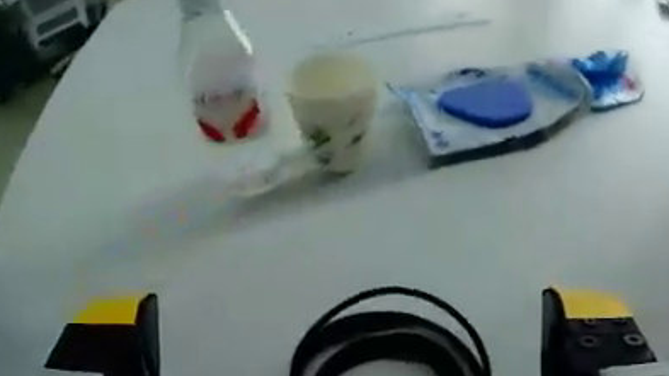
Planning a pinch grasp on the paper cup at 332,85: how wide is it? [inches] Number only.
2.4
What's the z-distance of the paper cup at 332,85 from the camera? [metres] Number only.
0.263
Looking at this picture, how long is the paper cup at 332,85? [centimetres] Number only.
9.7
